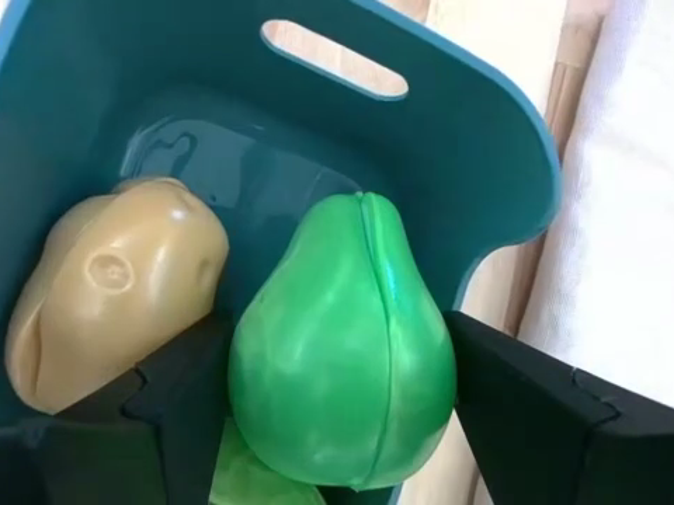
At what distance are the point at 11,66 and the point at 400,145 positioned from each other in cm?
8.8

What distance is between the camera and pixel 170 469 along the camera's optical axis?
6.1 centimetres

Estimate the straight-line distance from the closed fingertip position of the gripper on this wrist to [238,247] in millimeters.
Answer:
45

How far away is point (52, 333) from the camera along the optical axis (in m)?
0.08

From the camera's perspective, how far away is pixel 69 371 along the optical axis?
0.09 metres

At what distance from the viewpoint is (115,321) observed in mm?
85

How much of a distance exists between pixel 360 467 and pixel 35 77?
0.09 metres

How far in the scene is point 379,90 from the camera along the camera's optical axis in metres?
0.14

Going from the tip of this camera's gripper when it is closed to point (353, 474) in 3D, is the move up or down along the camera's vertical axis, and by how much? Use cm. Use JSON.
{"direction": "down", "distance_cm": 2.0}

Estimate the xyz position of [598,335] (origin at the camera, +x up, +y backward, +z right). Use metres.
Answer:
(-0.026, -0.144, 0.080)

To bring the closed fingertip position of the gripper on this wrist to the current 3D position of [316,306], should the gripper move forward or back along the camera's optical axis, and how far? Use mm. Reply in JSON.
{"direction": "back", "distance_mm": 27}

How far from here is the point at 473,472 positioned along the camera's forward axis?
14.8cm

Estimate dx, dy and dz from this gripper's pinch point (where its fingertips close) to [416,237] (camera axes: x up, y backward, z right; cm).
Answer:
(2.4, -2.5, 2.1)

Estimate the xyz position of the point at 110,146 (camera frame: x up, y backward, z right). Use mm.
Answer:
(29, -119, -62)

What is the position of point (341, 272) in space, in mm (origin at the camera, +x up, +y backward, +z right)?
(-4, -86, 1)

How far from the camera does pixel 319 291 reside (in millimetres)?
84

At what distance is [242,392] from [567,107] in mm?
141

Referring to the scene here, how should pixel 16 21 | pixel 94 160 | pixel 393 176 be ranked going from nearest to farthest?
1. pixel 16 21
2. pixel 94 160
3. pixel 393 176

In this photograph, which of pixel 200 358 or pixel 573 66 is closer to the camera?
pixel 200 358

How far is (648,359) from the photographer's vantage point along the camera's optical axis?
14.7cm

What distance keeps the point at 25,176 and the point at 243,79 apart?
0.187 feet

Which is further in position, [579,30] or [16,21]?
[579,30]

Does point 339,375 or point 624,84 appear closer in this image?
point 339,375

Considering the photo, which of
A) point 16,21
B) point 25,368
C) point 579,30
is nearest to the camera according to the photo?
point 16,21

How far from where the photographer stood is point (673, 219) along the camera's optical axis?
0.491 feet

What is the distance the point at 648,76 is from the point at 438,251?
9.2 cm

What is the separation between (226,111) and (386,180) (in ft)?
0.17
